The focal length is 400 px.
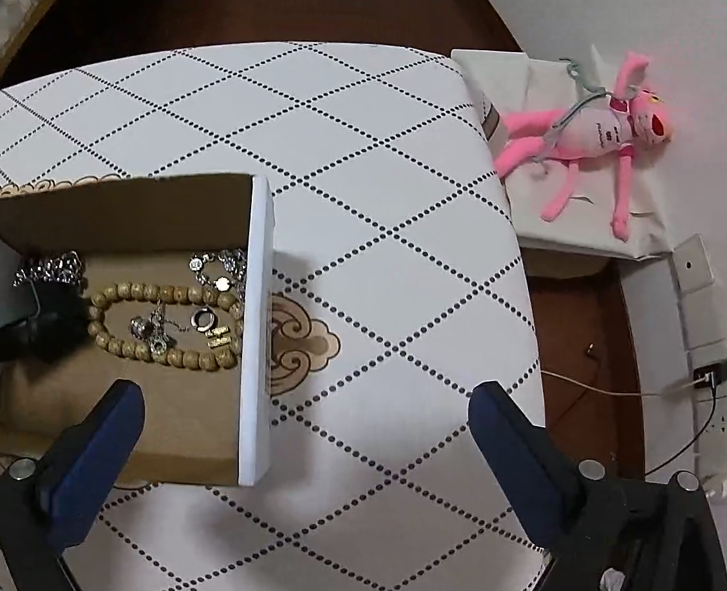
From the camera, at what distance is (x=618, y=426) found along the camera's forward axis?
65.5 centimetres

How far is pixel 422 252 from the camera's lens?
229 mm

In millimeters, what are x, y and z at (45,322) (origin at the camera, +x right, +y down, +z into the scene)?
(-157, 17, 152)

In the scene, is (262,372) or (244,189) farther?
(244,189)

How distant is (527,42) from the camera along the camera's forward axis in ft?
2.754

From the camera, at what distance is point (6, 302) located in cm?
13.2

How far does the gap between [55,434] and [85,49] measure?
1.222m

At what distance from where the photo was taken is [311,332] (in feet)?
0.674

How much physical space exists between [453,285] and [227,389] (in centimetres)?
13.6

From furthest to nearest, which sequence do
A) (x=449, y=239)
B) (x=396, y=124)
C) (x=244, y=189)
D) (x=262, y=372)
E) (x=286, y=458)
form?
(x=396, y=124) > (x=449, y=239) > (x=286, y=458) > (x=244, y=189) > (x=262, y=372)

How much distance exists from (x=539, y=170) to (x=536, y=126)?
7.8 cm

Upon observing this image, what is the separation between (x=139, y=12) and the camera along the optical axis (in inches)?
34.37

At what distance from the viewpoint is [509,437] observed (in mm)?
90

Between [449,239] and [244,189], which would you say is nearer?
[244,189]

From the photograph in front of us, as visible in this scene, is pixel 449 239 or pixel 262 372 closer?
pixel 262 372

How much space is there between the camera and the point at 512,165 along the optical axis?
1.845 ft

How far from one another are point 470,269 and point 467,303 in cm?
2.2

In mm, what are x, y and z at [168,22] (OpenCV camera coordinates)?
(-552, -810, 866)

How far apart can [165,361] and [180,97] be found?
0.193 m

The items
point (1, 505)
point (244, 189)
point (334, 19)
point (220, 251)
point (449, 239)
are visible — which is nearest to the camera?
point (1, 505)

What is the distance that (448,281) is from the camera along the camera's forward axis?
0.739 feet

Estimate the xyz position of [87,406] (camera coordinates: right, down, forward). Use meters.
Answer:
(-0.146, 0.064, 0.171)

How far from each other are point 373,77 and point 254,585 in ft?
1.119
